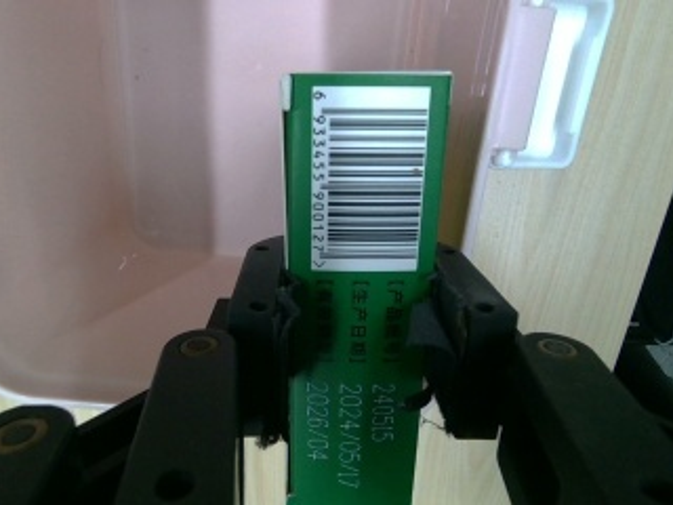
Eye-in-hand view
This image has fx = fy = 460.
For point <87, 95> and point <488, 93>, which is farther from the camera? point <87, 95>
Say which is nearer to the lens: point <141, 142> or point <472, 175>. point <472, 175>
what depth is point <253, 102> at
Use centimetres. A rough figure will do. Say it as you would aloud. twenty-three centimetres
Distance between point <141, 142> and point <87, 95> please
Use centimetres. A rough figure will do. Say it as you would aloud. three centimetres
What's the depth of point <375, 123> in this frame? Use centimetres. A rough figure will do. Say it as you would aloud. eight centimetres
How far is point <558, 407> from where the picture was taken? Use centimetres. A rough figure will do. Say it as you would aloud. six centimetres
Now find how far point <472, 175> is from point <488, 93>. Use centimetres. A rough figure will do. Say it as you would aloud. two centimetres
